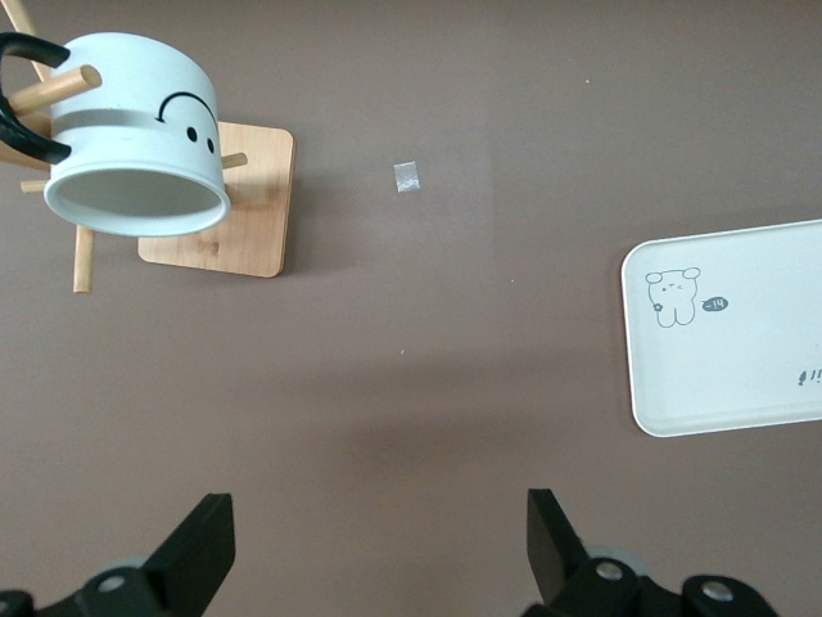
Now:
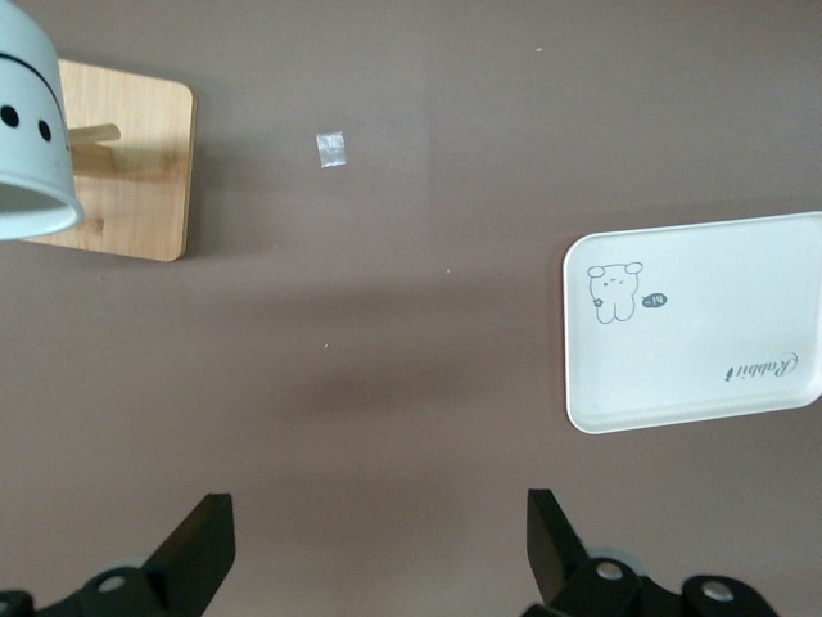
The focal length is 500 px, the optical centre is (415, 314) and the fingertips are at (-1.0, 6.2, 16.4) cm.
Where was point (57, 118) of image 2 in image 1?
[216, 138]
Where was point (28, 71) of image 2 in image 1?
[202, 105]
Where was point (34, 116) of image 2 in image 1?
[205, 135]
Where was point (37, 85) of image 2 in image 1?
[207, 115]
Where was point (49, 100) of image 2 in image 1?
[212, 126]
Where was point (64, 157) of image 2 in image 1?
[220, 165]
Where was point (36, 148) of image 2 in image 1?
[206, 156]
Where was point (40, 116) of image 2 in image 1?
[208, 135]
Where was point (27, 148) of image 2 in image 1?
[201, 156]
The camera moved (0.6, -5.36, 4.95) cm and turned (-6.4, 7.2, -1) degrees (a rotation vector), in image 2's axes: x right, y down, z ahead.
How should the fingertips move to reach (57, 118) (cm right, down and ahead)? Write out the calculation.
In image 1: (216, 138)
Lens distortion: small
Without the rotation = (216, 138) rotated by (6.4, -7.2, 1) degrees = (131, 54)
Disparity in x = 131 - 57 = 74 px
Pixels from centre = 131 - 415 = -284 px
Depth = (focal length × move right - pixels from centre × move ahead) / disparity = (500 × 0.6 - (-284) × 4.95) / 74 = (300 - (-1405.8)) / 74 = 1705.8 / 74 = 23.1 cm
Right of the camera ≈ -16.8 cm
Down from the camera ≈ -9.2 cm
From the fingertips = (right, down, depth) - fingertips = (-16.8, -9.2, 23.1) - (-1.0, 6.2, 16.4) = (-15.8, -15.4, 6.7) cm
Between the fingers? no
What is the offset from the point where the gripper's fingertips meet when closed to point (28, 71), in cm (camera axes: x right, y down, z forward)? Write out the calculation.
In image 1: (202, 105)
Lens distortion: small
Without the rotation = (202, 105) rotated by (6.4, -7.2, 1) degrees = (112, 14)
Disparity in x = 112 - 28 = 84 px
Pixels from centre = 112 - 415 = -303 px
Depth = (focal length × move right - pixels from centre × move ahead) / disparity = (500 × 0.6 - (-303) × 4.95) / 84 = (300 - (-1499.85)) / 84 = 1799.85 / 84 = 21.4 cm
Right of the camera ≈ -16.7 cm
Down from the camera ≈ -10.5 cm
From the fingertips = (right, down, depth) - fingertips = (-16.7, -10.5, 21.4) - (-1.0, 6.2, 16.4) = (-15.7, -16.7, 5.0) cm
Between the fingers? no
